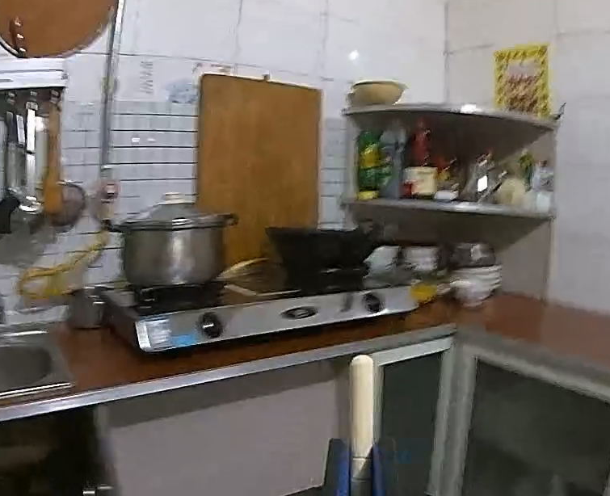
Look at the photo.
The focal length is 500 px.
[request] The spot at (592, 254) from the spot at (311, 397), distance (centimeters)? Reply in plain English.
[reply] Straight-line distance, the spot at (592, 254) to the spot at (311, 397): 107 cm.
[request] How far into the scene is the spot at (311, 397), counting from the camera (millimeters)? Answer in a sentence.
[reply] Along the camera's viewing axis, the spot at (311, 397) is 1106 mm out.
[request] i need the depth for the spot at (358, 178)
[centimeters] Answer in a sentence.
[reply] The range from the camera to the spot at (358, 178) is 175 cm.
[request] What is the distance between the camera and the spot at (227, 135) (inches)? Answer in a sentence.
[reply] Seen from the camera, the spot at (227, 135) lies at a depth of 58 in.
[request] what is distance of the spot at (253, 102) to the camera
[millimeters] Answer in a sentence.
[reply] The distance from the camera to the spot at (253, 102) is 1511 mm.
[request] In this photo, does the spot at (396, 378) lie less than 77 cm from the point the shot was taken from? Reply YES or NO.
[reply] NO
